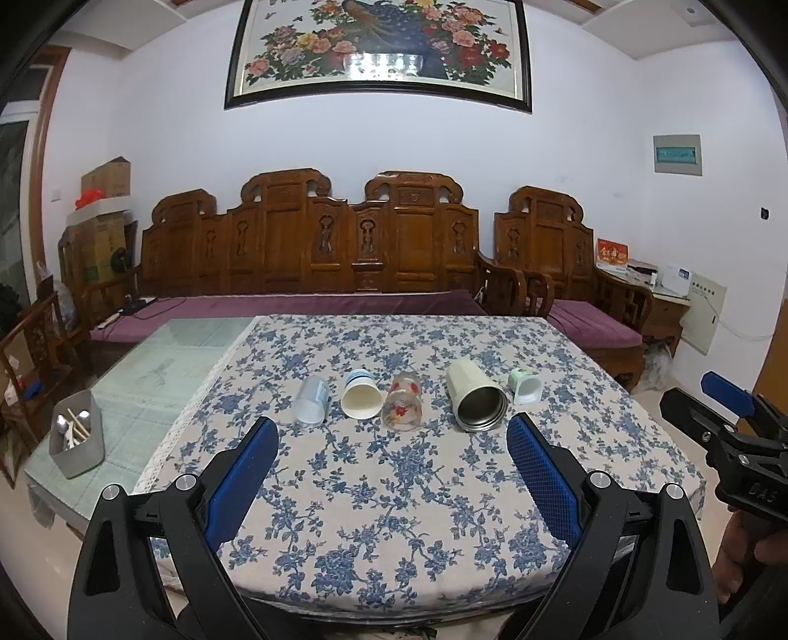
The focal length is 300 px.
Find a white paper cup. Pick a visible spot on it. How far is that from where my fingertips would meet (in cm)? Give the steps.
Where the fingertips would meet: pixel (393, 413), depth: about 13.1 cm
White paper cup: pixel (362, 399), depth: about 50.5 cm
Forward = object depth - fingertip depth = 50.5 - 13.1 = 37.4 cm
Right of the fingertips: about -5.2 cm
Down from the fingertips: about 7.5 cm
Straight-line distance = sqrt(forward^2 + right^2 + down^2) = sqrt(37.4^2 + (-5.2)^2 + 7.5^2) = 38.5 cm
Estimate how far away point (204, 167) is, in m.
1.355
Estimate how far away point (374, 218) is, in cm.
151.3
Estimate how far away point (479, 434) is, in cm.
47.9
